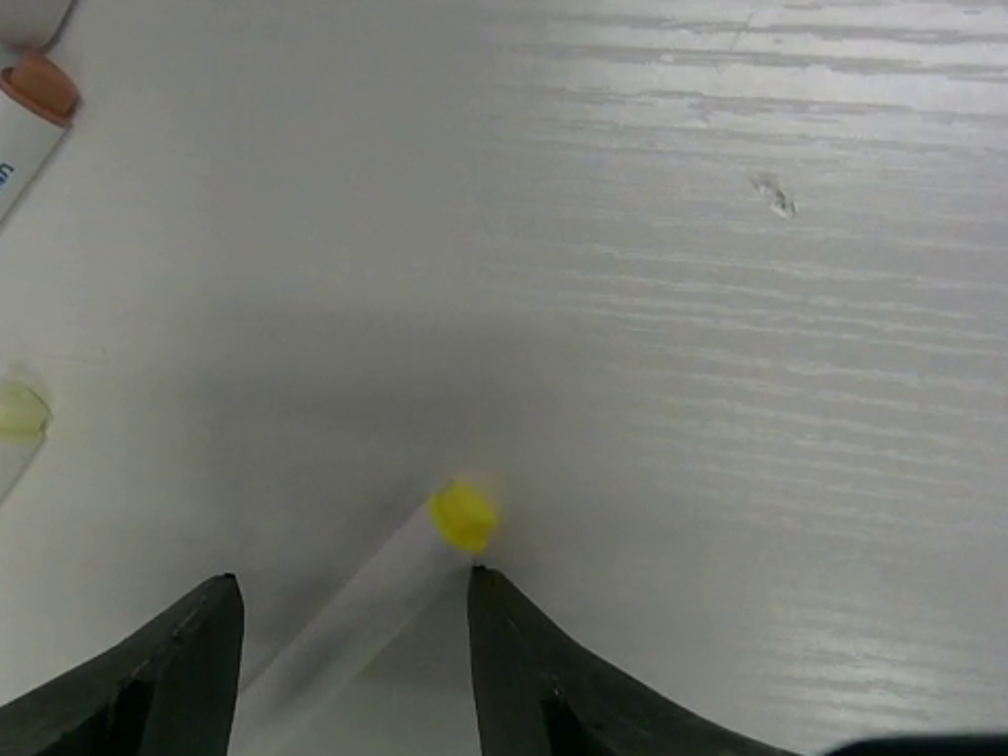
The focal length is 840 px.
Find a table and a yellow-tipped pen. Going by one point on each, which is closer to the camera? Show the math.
Table: pixel (758, 226), depth ≈ 12.7 cm
Yellow-tipped pen: pixel (442, 531), depth ≈ 15.0 cm
Comparison: 12.7 < 15.0
Closer: table
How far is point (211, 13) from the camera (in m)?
0.135
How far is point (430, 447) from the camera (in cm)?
14.7
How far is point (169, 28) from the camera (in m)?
0.137
